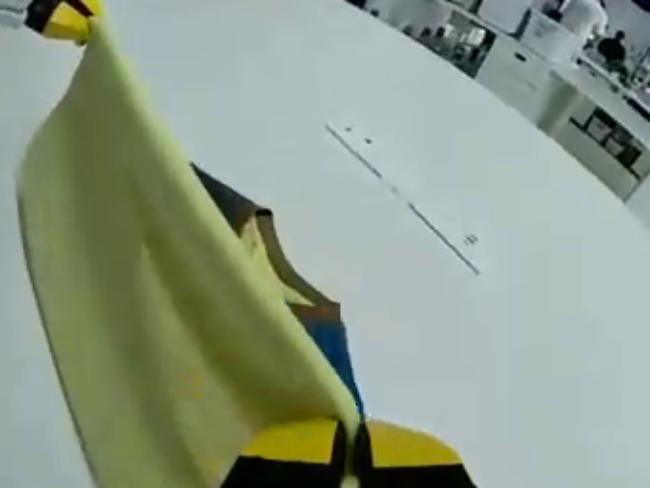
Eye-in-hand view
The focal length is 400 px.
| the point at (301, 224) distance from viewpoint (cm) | 40.1 |
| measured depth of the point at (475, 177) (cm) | 58.1 |
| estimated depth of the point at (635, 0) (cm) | 398.7 |
